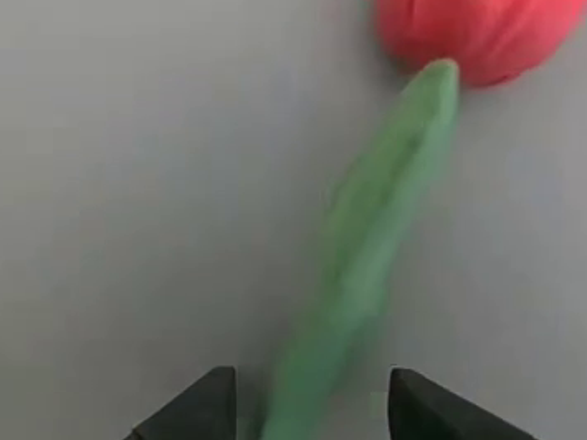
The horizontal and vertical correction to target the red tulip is 2.0 centimetres to the right and 6.5 centimetres up.
